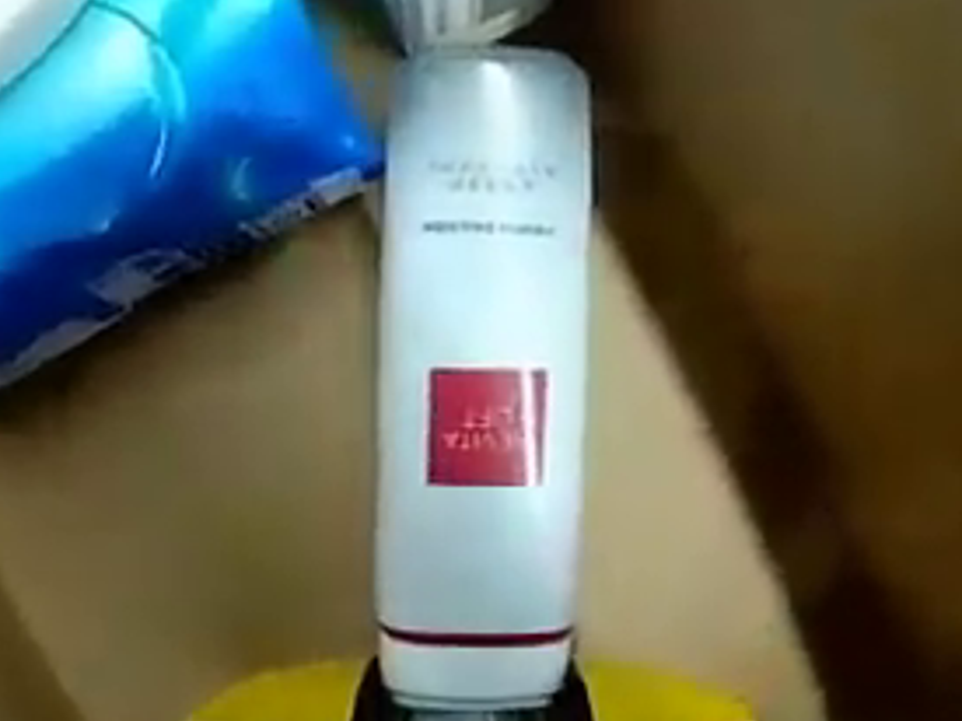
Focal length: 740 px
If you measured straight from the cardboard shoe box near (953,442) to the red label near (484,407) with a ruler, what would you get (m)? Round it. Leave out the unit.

0.06

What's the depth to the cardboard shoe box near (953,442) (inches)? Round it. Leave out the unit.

3

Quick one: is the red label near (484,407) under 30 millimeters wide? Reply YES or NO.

YES

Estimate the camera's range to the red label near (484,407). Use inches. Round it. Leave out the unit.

4

